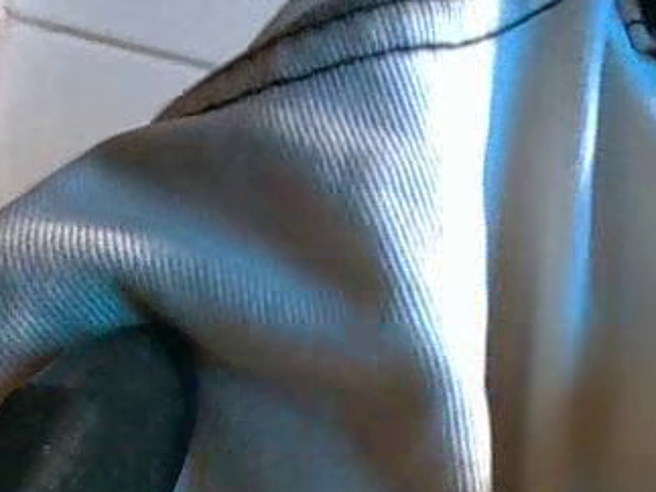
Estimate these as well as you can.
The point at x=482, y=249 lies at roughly 9.8 centimeters from the camera.
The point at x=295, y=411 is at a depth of 9.7 centimeters.
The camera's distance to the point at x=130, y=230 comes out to 9.5 centimeters.
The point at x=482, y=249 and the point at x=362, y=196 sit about 1.8 centimeters from each other.
